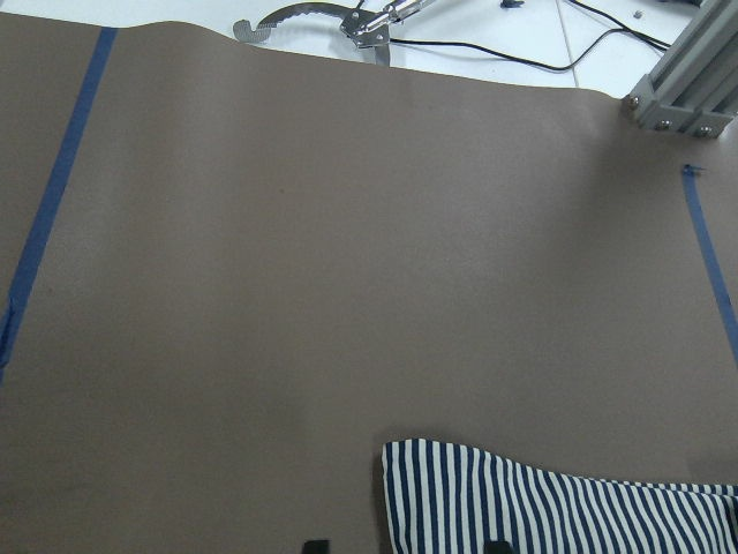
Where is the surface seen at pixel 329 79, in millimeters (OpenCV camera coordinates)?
(-27, -136, 364)

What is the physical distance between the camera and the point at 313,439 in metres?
0.256

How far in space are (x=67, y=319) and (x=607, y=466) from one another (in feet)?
0.922

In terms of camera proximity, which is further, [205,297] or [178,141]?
[178,141]

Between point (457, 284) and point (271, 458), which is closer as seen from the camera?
point (271, 458)

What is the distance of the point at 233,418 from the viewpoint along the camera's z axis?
0.254 m

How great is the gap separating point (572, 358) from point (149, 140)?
275 mm

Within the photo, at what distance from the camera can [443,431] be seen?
26.9 cm

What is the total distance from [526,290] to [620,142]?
15.3 centimetres

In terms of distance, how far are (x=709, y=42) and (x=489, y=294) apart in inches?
8.10

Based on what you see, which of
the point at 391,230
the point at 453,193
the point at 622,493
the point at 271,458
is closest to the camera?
the point at 271,458

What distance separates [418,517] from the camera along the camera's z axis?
9.74 inches

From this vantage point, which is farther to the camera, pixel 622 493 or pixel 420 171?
pixel 420 171

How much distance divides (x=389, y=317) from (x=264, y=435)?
0.089m

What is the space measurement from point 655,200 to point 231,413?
306 mm

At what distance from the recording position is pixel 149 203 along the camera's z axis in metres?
0.298

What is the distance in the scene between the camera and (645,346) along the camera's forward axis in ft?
1.022

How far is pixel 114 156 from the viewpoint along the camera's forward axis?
1.010 feet

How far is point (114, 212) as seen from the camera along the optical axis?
29.2 cm

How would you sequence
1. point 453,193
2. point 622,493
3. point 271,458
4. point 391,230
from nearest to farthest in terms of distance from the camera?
point 271,458
point 622,493
point 391,230
point 453,193

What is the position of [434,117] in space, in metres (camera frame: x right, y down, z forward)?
(0.044, -0.111, 0.365)

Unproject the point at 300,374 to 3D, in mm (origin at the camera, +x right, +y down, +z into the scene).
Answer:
(-35, 47, 269)

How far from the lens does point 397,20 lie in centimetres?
52.8
